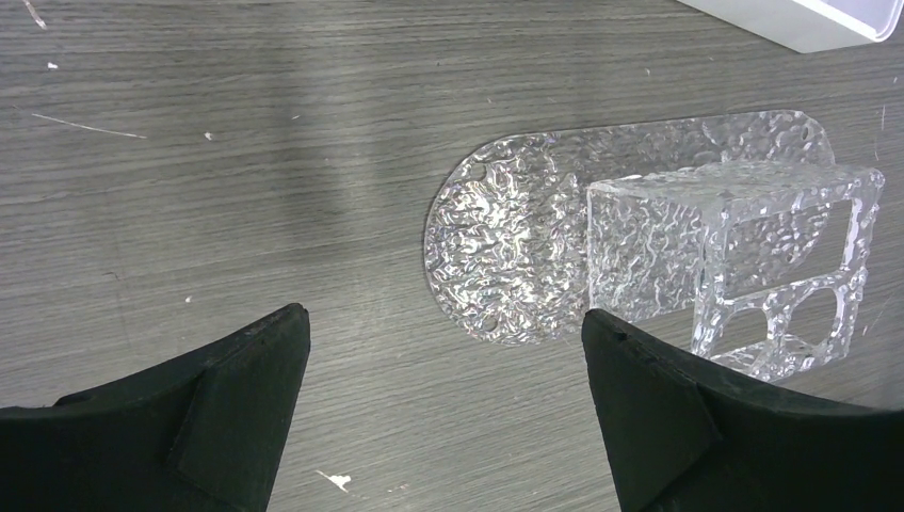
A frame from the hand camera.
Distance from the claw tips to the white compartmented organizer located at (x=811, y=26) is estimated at 26 centimetres.
